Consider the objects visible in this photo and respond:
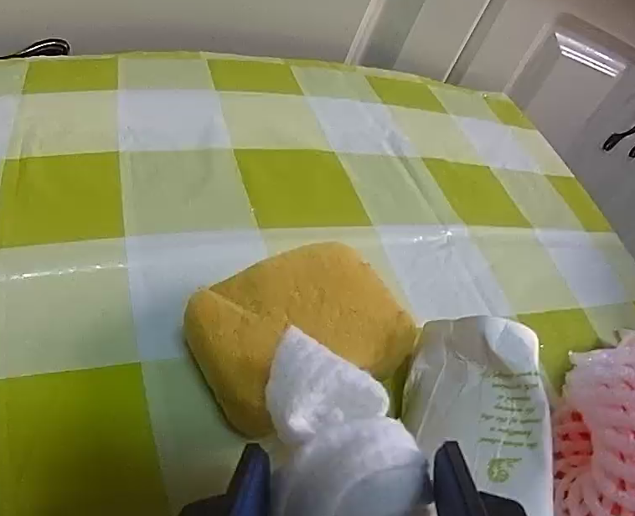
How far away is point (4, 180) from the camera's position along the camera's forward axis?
199 millimetres

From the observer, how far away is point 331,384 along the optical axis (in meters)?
0.13

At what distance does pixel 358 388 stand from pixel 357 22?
30.8 centimetres

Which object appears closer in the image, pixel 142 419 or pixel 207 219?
pixel 142 419

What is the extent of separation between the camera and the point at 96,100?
253 mm

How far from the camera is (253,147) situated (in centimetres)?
25.9

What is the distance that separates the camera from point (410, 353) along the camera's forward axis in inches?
6.83

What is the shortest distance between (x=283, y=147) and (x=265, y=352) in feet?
0.48

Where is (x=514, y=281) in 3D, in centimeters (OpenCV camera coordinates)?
(10.1, 1.0, 25.2)

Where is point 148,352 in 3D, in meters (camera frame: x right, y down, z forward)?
(-0.058, 0.031, 0.167)

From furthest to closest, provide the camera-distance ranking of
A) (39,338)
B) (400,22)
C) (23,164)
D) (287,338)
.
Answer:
(400,22) > (23,164) > (39,338) > (287,338)

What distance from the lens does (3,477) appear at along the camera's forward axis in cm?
12.4

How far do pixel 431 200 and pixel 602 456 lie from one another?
170 millimetres

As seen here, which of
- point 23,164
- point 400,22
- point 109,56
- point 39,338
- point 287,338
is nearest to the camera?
point 287,338

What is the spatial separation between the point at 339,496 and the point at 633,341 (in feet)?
0.38

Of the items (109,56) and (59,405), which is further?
(109,56)

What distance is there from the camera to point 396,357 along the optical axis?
0.16 meters

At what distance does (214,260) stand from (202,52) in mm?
181

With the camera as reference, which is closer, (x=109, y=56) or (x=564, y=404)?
(x=564, y=404)

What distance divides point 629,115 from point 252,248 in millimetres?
520

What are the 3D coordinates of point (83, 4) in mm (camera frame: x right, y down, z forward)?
(-149, -166, 278)

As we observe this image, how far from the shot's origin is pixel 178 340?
0.17 m

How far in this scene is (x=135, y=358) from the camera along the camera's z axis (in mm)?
165
